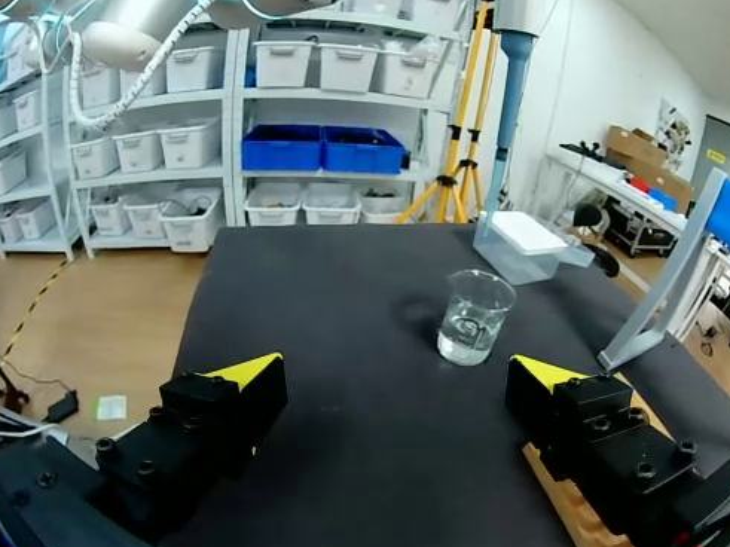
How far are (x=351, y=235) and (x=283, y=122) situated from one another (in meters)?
1.743

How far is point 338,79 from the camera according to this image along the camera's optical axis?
1.286m

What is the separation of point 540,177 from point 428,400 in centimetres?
276.5

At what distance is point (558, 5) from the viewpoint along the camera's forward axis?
1.505m

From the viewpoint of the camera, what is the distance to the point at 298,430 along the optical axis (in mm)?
233

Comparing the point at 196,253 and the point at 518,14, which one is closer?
the point at 518,14

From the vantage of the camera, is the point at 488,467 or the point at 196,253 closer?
the point at 488,467

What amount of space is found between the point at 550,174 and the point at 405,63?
1.853 meters

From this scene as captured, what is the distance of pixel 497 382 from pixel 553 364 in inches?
3.28

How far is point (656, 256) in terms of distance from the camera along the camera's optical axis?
2.408m

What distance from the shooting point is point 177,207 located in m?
1.596

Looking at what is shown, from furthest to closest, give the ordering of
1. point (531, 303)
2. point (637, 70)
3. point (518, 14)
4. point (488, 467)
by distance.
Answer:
point (637, 70) > point (531, 303) > point (488, 467) > point (518, 14)

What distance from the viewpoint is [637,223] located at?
218.4cm

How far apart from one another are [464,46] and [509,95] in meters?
1.555

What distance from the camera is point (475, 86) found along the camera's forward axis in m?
1.879

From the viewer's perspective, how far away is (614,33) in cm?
163.3

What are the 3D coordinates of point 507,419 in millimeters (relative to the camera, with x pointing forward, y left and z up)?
(248, -128, -140)

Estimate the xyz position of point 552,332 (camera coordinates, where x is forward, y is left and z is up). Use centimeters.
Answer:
(34.9, -23.8, -8.1)

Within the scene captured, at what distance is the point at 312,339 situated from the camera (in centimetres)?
32.2

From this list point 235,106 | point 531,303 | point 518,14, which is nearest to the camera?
point 518,14

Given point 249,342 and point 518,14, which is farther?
point 249,342

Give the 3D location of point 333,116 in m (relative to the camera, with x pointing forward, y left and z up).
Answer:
(1.920, 0.231, 1.045)

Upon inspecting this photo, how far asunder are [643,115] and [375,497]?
4.268 metres
